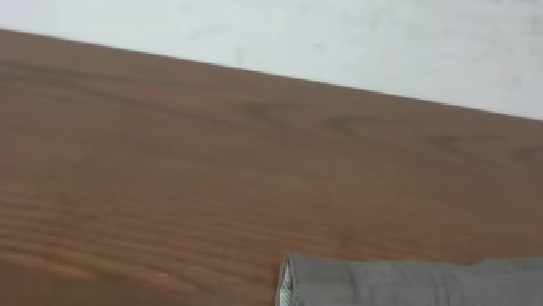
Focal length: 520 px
How far back from the lens is pixel (459, 102) (millimetres)?
From where the picture was taken, pixel (459, 102) is about 595 mm away.

Looking at this photo, would you say pixel (382, 87) is nearer to the camera than pixel (434, 259)? (Y/N)
N

Depth to pixel (92, 305), please. [millimetres]
Seen from the camera, pixel (92, 305) lies at a depth of 297 mm.

